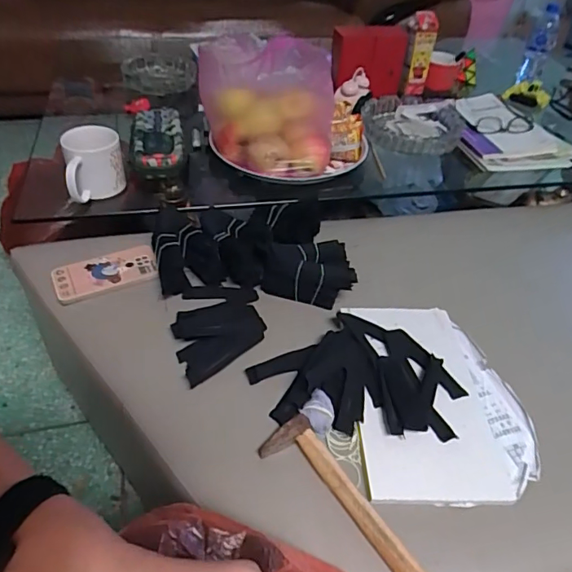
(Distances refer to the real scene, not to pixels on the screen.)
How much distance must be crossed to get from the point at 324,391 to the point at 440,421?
147 millimetres

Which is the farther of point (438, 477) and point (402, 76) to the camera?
point (402, 76)

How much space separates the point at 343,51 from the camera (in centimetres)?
107.0

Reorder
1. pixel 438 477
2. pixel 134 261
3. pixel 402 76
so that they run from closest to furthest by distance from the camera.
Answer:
pixel 438 477 → pixel 134 261 → pixel 402 76

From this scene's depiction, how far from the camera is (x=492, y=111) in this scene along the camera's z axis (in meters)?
1.182

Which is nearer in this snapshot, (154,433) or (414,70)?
(154,433)

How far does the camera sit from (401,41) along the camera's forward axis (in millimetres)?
1145

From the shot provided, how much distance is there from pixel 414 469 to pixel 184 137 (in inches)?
27.96

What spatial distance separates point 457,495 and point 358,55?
0.921 metres

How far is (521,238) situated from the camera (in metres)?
1.018

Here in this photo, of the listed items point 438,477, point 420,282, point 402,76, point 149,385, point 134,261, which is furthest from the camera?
point 402,76

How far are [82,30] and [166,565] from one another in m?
1.669

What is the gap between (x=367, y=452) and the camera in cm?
58.8

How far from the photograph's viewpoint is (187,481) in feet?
1.927

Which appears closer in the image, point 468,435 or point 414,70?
point 468,435

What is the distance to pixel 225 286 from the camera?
0.770 metres

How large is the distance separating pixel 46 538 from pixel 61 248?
639 mm

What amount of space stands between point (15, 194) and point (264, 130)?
0.733 meters

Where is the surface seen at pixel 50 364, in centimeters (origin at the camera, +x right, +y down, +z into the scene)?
(-51.4, 17.2, 108.3)

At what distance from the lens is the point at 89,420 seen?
97.4cm

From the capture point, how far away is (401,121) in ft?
3.602

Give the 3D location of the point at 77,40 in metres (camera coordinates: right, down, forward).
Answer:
(-0.636, -0.748, 1.507)

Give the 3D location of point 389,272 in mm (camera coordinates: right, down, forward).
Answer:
(206, -27, 983)
